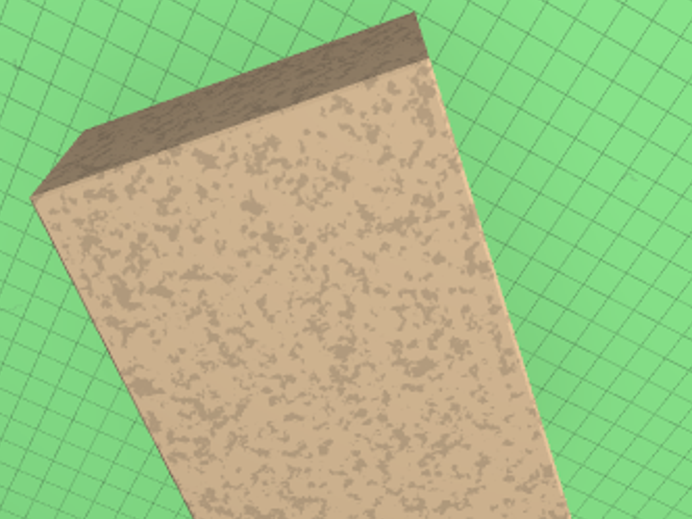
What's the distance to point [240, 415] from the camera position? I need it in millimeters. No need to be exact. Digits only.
242
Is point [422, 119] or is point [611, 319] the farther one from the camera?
point [611, 319]
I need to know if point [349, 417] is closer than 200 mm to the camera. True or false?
False
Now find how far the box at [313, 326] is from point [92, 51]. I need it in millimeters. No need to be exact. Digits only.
93
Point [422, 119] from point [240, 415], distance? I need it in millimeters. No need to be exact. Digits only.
82
